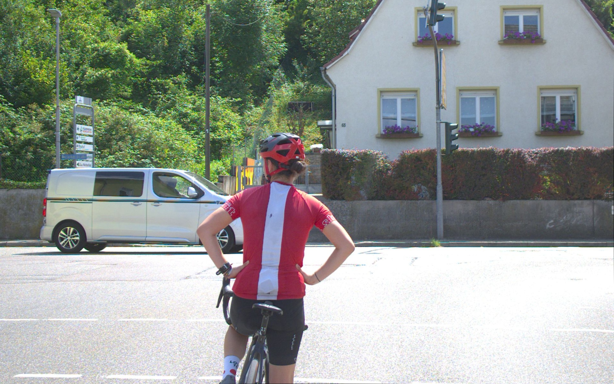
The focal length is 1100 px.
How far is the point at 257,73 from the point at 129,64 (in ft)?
38.1

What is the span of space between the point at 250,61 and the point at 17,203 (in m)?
25.0

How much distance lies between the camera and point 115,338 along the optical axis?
34.2 feet

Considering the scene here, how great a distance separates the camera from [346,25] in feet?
198

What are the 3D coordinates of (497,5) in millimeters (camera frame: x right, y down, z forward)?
(6216, -5857, 35395)

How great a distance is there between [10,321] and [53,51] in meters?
28.1

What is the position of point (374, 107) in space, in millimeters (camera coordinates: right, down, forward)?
(2271, -2601, 35745)

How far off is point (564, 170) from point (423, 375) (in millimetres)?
22391

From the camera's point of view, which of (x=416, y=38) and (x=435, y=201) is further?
(x=416, y=38)

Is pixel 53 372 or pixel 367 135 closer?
pixel 53 372

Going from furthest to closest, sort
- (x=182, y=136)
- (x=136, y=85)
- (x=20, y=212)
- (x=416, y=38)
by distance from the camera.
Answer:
1. (x=136, y=85)
2. (x=182, y=136)
3. (x=416, y=38)
4. (x=20, y=212)

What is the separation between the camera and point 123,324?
1139 centimetres

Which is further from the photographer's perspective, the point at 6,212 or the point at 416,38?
the point at 416,38

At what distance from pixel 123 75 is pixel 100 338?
3561 cm

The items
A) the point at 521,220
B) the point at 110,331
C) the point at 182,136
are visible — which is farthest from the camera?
the point at 182,136

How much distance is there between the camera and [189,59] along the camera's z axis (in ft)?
177

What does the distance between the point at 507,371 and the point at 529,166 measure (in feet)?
71.9

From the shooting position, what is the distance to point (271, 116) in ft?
193

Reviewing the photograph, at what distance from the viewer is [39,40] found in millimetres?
38484

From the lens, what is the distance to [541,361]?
9.11 m

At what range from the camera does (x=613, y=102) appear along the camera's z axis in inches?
1381

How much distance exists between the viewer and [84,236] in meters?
23.7

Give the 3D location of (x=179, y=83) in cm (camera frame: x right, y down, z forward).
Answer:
(-573, -474, 5013)
